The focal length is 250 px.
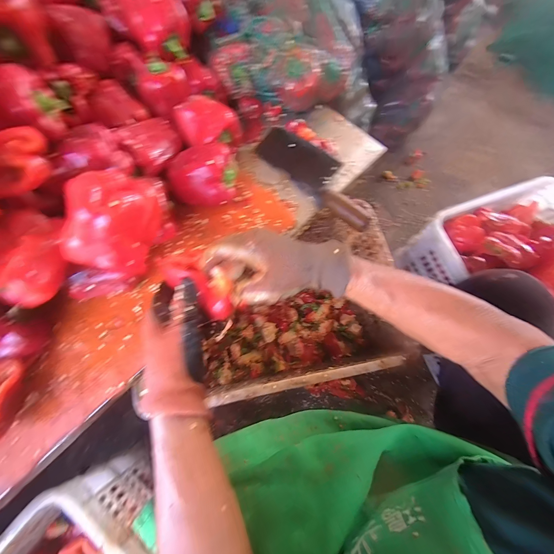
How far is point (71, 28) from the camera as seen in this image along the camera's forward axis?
13.67 inches

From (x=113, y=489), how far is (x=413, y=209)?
3.305ft

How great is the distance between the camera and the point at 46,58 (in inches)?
12.59

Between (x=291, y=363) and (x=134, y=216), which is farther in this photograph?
(x=291, y=363)

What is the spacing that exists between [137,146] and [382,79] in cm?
71.4

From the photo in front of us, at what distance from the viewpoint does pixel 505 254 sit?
45.4cm

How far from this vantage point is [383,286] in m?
0.249

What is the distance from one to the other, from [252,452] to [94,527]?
254 mm

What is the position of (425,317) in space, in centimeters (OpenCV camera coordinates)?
(14.9, 4.1, 24.5)

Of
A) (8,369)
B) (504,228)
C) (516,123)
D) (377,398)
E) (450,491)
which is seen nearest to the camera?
(450,491)

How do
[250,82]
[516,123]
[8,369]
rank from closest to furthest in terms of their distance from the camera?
[8,369] < [250,82] < [516,123]

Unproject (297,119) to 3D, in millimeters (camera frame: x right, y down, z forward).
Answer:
(39, -297, 462)

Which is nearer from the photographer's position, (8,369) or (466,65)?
(8,369)

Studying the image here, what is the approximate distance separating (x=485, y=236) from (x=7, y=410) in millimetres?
781

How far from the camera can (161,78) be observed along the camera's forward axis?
0.367 metres

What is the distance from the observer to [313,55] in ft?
1.295

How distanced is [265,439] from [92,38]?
2.126 feet

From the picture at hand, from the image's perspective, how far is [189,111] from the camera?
381 mm

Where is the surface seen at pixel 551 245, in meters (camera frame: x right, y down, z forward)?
(0.485, -0.056, 0.433)

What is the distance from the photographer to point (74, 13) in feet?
1.166

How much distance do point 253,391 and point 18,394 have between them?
298 millimetres

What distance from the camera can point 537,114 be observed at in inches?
29.41

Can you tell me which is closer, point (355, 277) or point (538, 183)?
point (355, 277)
